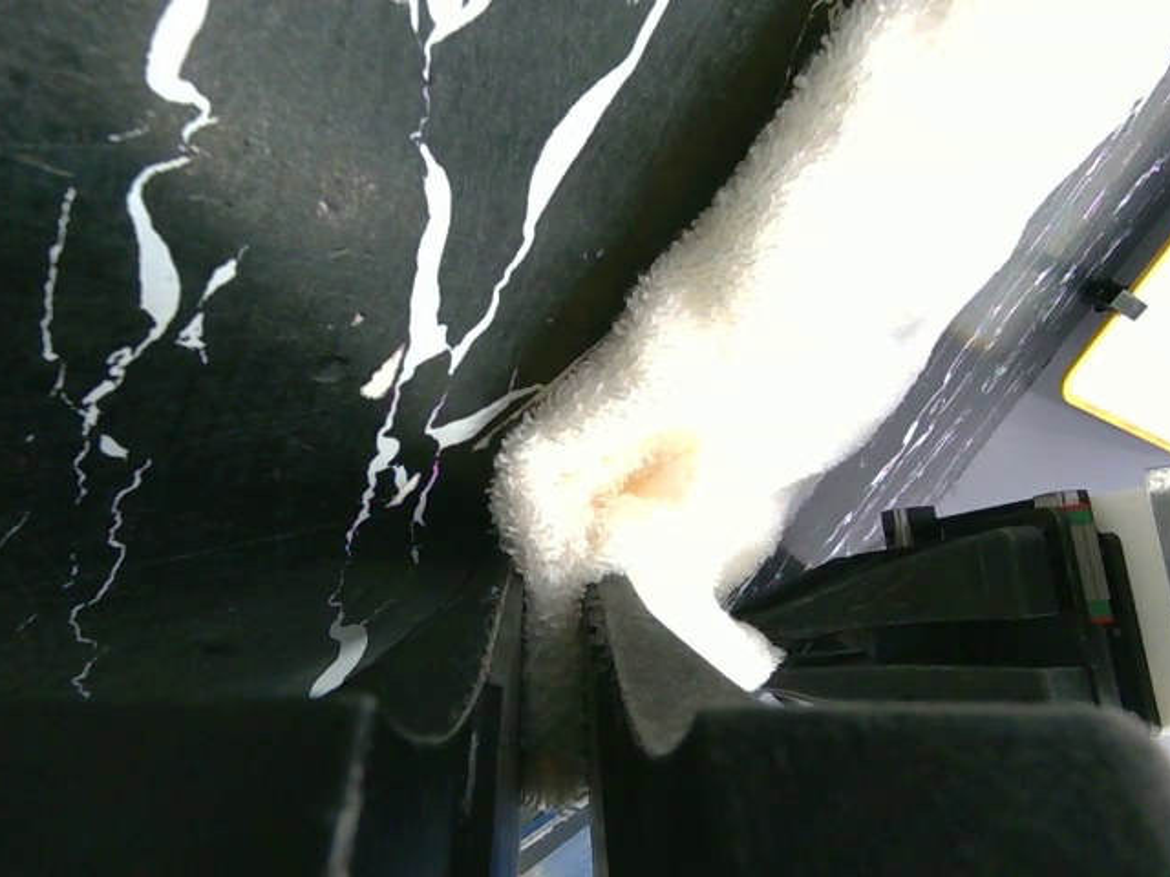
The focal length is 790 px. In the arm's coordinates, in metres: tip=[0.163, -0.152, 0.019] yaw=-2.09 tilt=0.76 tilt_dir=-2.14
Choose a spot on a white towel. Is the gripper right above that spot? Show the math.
White towel: at (958, 99)
Where the gripper would land: (530, 522)
Offset right in the picture ≈ 0.074 m
Offset up in the picture ≈ 0.065 m
Picture right, in the arm's axes = (cos(yaw), sin(yaw)) = (cos(-2.09), sin(-2.09)) = (-0.496, -0.868)
Picture up, in the arm's axes = (-sin(yaw), cos(yaw)) = (0.868, -0.496)
Move = offset right × picture right + offset up × picture up = 0.074 × (-0.496, -0.868) + 0.065 × (0.868, -0.496) = (0.020, -0.096) m
Target = tip + move = (0.163, -0.152) + (0.020, -0.096) = (0.183, -0.248) m
Length of the move = √(0.020² + (-0.096)²) = 0.098 m
Lined up (within 0.02 m)? 0.098 ≥ 0.02, so no
